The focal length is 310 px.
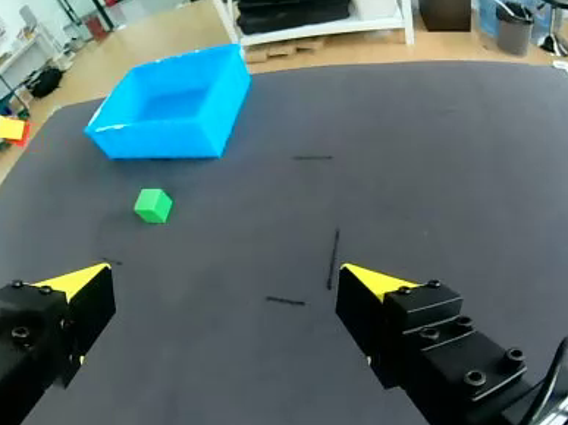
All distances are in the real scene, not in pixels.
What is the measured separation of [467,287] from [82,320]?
272mm

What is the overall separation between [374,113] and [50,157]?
637 millimetres

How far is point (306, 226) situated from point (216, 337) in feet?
0.453

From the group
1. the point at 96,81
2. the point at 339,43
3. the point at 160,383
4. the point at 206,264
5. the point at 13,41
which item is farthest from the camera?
the point at 13,41

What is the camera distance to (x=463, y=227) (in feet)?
0.856

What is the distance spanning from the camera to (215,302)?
11.39 inches

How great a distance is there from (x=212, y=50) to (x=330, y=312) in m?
0.390

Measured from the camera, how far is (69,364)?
0.219ft

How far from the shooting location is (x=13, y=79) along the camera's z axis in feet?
8.969

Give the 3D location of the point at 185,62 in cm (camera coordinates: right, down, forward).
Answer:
(-15.4, -24.0, 43.8)

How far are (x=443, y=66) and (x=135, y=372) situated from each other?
54.0 cm

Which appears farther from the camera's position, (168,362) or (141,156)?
(141,156)

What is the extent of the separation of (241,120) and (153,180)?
0.150 meters

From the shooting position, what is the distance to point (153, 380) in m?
0.252

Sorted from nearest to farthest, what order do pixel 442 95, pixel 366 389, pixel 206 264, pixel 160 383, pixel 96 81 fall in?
pixel 366 389, pixel 160 383, pixel 206 264, pixel 442 95, pixel 96 81

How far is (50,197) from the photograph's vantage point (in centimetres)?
44.9

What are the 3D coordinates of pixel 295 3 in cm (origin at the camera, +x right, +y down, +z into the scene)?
(11.1, -122.3, 154.3)

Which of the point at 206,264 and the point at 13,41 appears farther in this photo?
the point at 13,41

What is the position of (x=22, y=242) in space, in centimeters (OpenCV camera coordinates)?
(-44.8, 7.5, 40.3)

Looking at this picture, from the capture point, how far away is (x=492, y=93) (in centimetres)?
32.3

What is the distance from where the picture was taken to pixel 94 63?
8.987 ft

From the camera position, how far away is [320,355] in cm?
24.0

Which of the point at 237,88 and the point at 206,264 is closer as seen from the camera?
the point at 206,264
